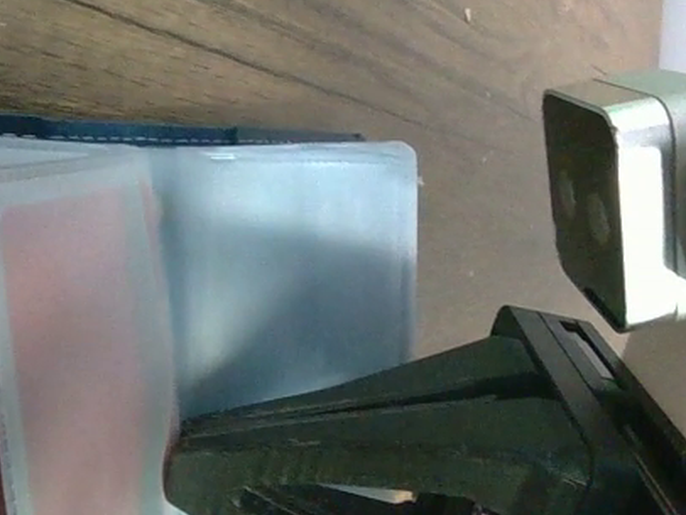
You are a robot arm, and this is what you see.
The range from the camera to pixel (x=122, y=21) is 13.5 cm.
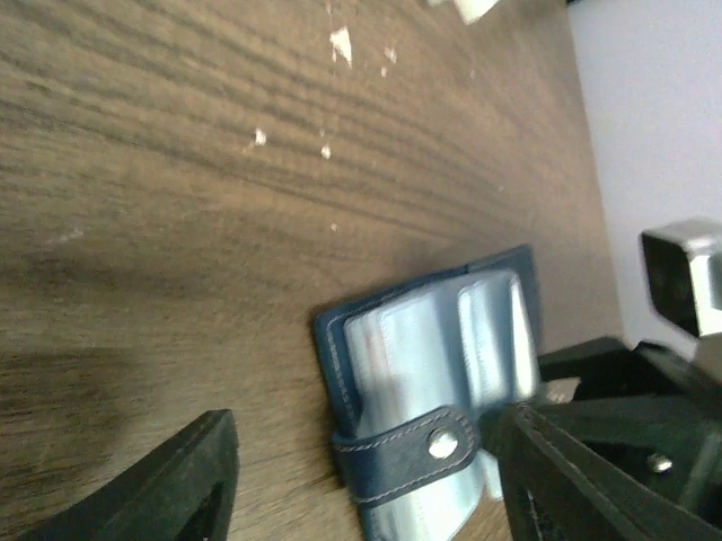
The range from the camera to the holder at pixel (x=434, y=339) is 17.4 cm.
